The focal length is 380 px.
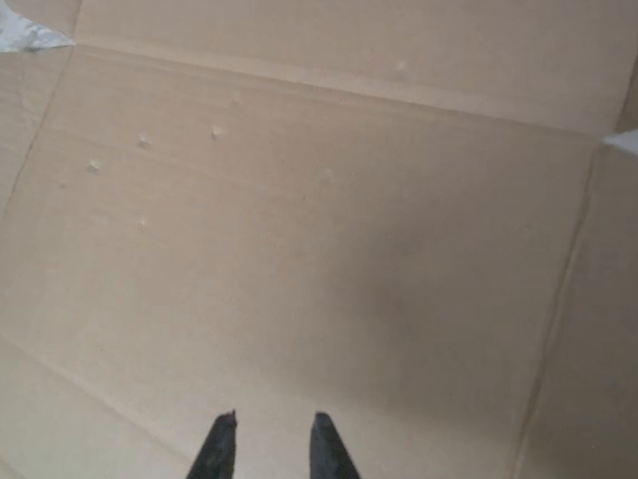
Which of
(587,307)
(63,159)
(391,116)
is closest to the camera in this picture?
(587,307)

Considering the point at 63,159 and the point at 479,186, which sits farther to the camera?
the point at 63,159

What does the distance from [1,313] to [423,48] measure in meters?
0.253

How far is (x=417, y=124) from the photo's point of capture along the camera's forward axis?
16.2cm

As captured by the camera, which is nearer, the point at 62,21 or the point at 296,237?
the point at 296,237

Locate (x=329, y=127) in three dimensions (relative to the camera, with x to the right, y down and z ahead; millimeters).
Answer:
(4, -47, 170)

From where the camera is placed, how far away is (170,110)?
0.190m

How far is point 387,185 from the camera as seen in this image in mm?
161

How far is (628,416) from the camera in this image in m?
0.135

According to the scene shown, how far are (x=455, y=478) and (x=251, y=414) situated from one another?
78 millimetres

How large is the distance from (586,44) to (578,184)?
0.051 meters

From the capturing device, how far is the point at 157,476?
0.162 meters

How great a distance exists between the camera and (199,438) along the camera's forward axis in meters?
0.161

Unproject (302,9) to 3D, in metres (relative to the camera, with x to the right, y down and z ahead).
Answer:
(-0.009, -0.106, 0.182)

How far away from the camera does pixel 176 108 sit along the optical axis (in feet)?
0.622

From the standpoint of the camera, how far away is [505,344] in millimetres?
145

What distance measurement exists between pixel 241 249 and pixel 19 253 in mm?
139

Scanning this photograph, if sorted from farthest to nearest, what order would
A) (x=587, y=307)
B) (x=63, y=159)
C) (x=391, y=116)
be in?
1. (x=63, y=159)
2. (x=391, y=116)
3. (x=587, y=307)

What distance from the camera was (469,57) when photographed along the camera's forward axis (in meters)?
0.162

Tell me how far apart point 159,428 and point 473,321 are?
0.139 m

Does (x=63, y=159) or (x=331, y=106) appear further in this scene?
(x=63, y=159)

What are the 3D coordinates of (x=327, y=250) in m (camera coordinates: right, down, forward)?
(0.003, 0.004, 0.162)

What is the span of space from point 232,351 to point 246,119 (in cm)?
10.2
